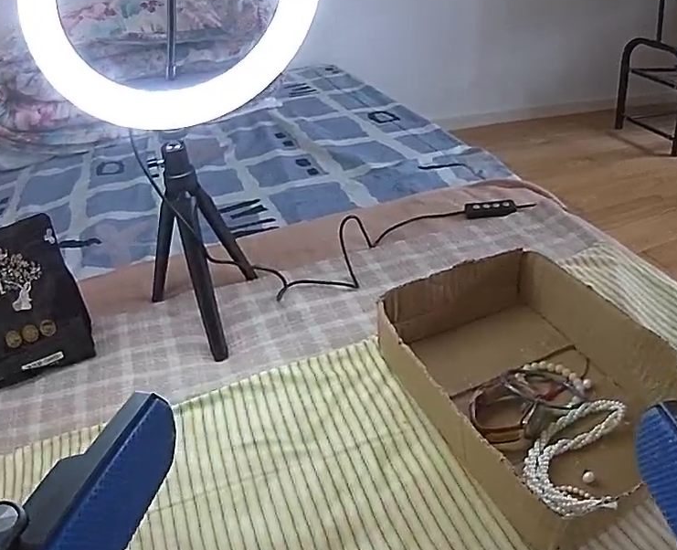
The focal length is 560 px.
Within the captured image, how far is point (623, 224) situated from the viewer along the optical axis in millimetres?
1324

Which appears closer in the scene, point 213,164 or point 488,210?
point 488,210

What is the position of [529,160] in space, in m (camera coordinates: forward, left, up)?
(1.711, -0.610, 0.368)

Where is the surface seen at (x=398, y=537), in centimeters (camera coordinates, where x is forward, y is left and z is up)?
(34.7, -3.6, -17.6)

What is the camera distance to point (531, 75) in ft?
6.475

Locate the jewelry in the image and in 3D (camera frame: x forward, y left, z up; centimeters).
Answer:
(565, 427), at (40.3, -17.4, -12.1)

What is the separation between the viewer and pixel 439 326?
512mm

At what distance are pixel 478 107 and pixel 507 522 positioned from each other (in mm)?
1860

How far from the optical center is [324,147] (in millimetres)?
1021

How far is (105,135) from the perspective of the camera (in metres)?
1.139

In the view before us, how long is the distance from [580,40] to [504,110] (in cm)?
44.5

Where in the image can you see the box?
(426, 342)

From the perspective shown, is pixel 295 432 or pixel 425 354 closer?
pixel 295 432

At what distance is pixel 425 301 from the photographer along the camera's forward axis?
0.498 meters

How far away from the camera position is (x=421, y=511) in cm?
36.2

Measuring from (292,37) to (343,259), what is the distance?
0.275m

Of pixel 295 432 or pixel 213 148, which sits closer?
pixel 295 432

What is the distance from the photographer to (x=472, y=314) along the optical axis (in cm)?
52.2

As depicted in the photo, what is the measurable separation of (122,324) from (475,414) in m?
0.374
